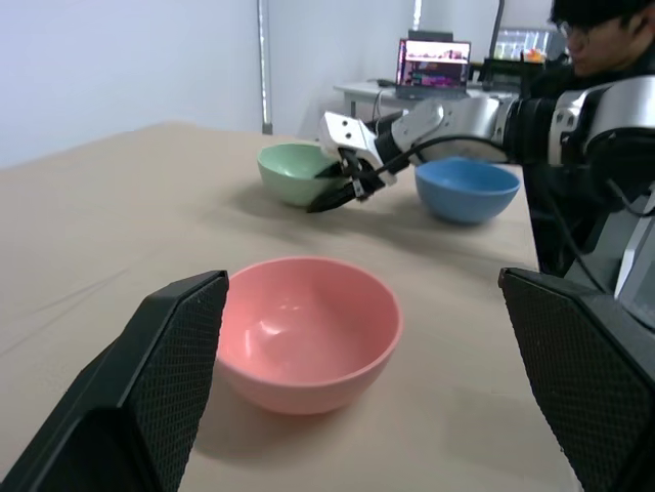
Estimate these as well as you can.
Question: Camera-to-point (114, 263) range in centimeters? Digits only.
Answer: 41.0

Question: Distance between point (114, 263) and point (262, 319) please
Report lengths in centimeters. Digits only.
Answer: 20.0

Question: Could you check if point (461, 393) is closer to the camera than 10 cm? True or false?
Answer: False.

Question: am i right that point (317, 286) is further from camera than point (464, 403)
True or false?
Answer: True.

